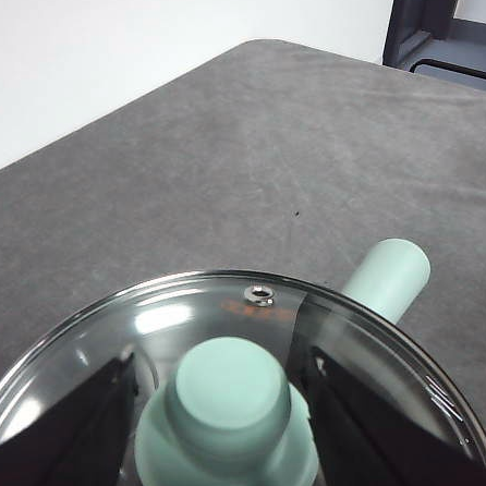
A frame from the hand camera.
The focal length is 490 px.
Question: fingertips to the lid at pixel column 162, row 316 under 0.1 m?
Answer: Yes

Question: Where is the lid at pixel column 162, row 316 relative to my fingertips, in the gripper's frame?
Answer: 0.024 m left, 0.023 m down, 0.067 m forward

